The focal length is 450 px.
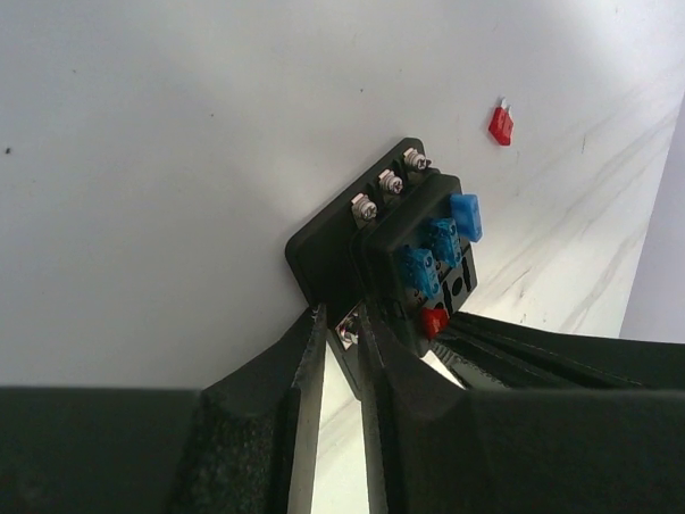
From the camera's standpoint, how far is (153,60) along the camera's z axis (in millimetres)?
98

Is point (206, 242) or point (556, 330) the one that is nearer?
point (206, 242)

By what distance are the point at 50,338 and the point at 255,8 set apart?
0.304 feet

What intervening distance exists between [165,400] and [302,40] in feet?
0.384

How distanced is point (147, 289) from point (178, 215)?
0.065 feet

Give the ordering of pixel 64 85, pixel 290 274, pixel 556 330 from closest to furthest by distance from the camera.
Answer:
1. pixel 64 85
2. pixel 290 274
3. pixel 556 330

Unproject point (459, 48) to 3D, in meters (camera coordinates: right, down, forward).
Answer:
(0.048, -0.086, 0.182)

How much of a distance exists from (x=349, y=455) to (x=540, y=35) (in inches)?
9.05

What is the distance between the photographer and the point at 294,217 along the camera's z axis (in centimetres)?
13.8

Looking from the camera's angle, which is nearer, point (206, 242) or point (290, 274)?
point (206, 242)

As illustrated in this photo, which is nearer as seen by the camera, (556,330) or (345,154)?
(345,154)

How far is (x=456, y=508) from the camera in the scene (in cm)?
4.0

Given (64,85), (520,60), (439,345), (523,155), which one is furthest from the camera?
(523,155)

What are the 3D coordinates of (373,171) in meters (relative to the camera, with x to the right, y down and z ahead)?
(0.011, -0.030, 0.156)

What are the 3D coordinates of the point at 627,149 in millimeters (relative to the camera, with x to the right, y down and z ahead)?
(271, -102, 418)

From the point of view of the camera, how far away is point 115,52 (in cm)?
9.2

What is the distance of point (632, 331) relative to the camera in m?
0.629

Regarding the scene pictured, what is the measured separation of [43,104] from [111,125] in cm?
1.3

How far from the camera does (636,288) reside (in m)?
0.613

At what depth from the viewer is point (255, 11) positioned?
113 millimetres

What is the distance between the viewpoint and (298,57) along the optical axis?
0.412 feet

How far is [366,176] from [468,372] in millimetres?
77

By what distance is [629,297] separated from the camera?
24.35 inches
